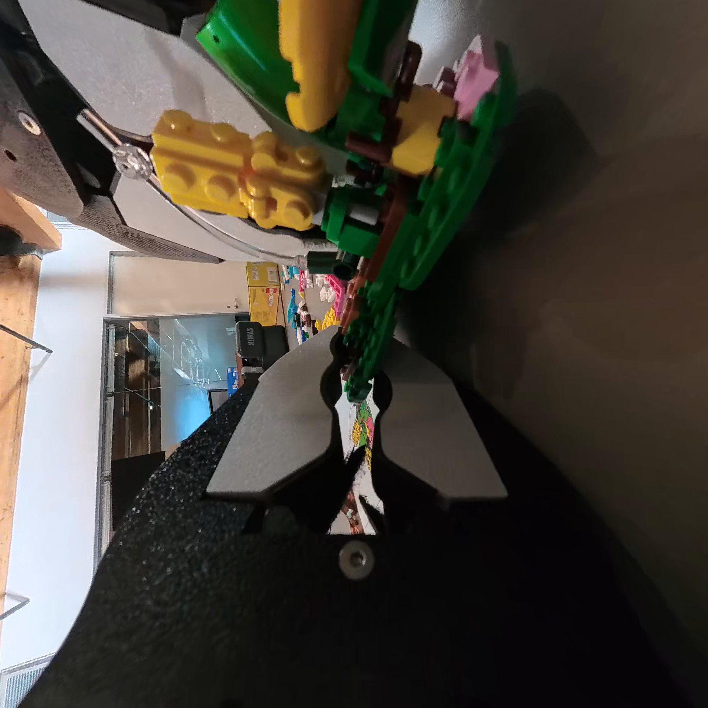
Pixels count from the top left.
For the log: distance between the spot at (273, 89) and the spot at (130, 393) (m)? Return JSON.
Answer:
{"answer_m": 4.406}
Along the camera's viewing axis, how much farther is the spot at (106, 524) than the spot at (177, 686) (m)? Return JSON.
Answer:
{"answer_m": 3.087}
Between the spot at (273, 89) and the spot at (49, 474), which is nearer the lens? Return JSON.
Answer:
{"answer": "spot at (273, 89)"}
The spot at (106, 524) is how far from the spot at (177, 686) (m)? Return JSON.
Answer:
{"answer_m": 4.385}
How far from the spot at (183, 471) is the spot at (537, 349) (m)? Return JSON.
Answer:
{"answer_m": 0.090}
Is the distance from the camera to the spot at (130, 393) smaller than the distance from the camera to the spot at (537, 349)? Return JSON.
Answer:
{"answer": false}
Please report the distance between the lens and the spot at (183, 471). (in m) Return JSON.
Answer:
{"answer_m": 0.068}
